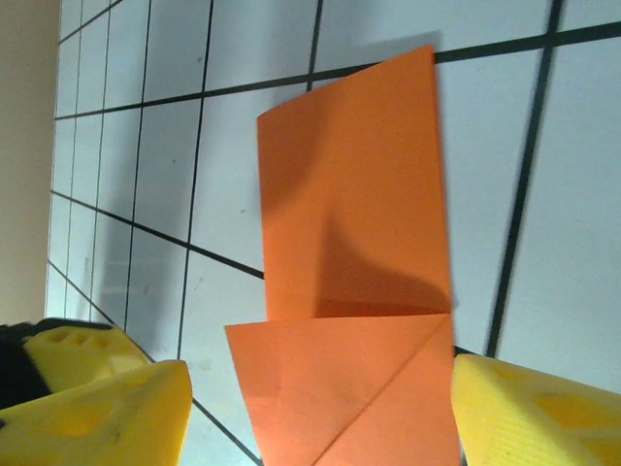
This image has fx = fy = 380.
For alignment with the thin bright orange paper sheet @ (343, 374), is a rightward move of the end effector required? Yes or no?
Yes.
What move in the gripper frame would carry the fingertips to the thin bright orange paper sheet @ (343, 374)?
0.5 inches right, 1.9 inches down, 1.9 inches forward.
